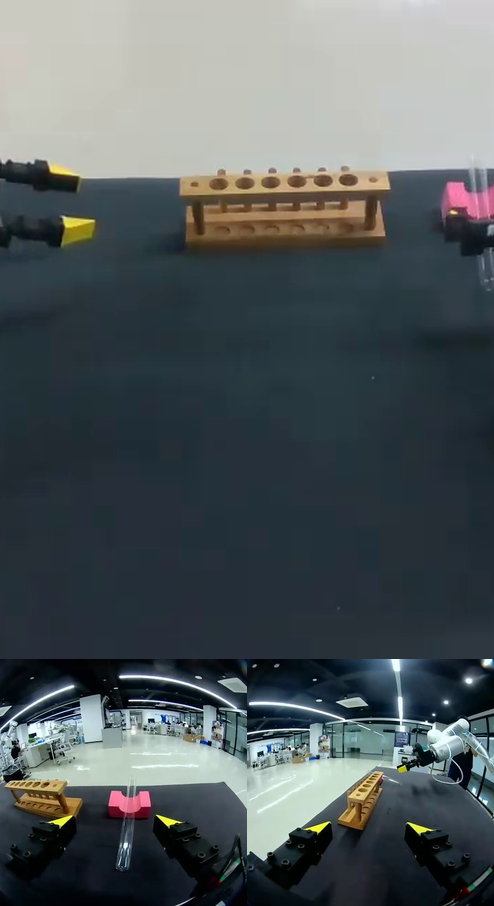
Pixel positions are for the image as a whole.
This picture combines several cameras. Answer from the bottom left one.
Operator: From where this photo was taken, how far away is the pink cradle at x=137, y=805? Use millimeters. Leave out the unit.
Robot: 208
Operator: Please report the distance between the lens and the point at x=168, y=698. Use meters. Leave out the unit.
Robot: 3.996
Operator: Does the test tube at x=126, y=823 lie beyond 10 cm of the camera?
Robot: Yes
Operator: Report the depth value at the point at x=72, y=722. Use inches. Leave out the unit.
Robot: 180.7
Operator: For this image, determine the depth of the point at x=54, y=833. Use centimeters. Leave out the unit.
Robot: 6.2
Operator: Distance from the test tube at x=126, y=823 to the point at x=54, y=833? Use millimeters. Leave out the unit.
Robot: 153
